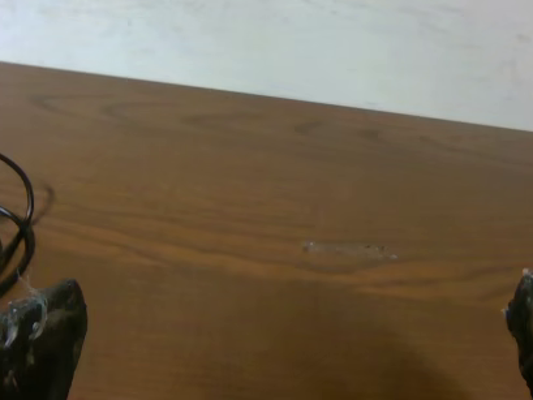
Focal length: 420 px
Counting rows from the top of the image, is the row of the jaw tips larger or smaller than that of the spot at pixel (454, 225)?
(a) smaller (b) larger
(b) larger
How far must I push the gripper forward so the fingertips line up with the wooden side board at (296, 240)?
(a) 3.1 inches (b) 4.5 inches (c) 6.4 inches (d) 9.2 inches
(d) 9.2 inches
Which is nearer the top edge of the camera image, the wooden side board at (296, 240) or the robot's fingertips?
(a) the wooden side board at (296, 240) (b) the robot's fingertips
(a) the wooden side board at (296, 240)
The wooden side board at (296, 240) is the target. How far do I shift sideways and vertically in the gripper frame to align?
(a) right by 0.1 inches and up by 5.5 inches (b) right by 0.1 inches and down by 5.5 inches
(b) right by 0.1 inches and down by 5.5 inches
